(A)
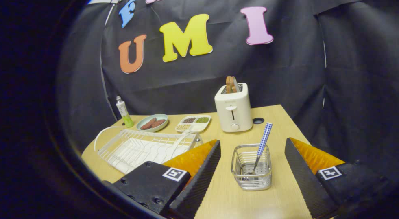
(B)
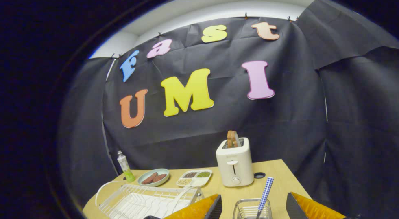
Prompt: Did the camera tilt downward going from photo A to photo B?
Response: no

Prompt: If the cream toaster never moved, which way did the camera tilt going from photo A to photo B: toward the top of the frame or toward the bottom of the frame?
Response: toward the top of the frame

